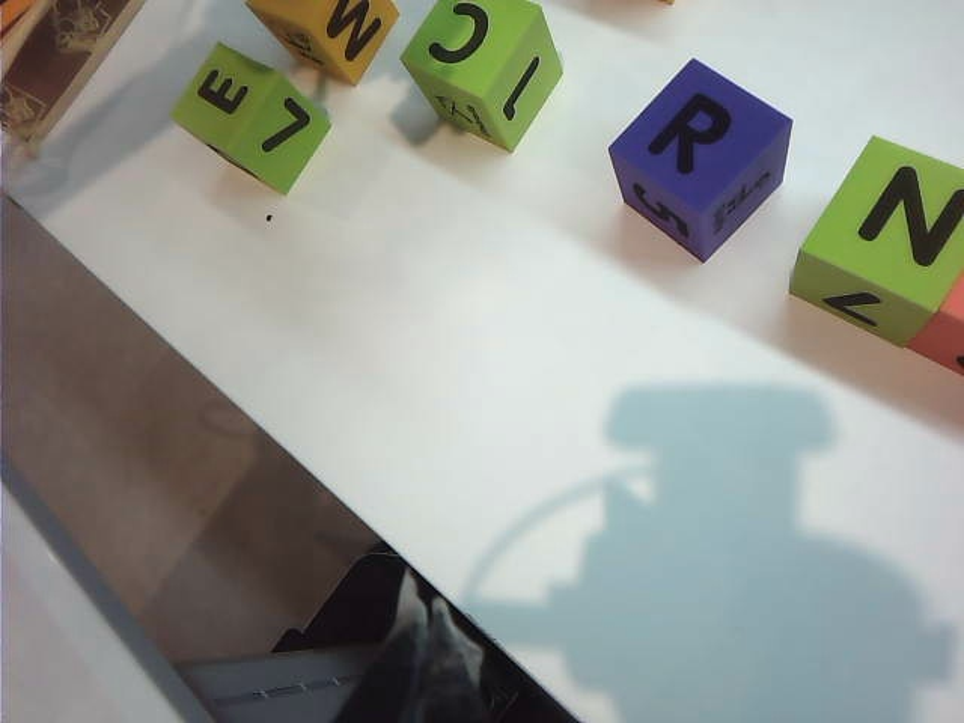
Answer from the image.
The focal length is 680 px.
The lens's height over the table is 30.9 centimetres.
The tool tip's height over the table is 21.5 centimetres.
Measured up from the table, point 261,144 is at 3.5 centimetres.
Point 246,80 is 5.1 centimetres above the table.
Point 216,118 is 5.1 centimetres above the table.
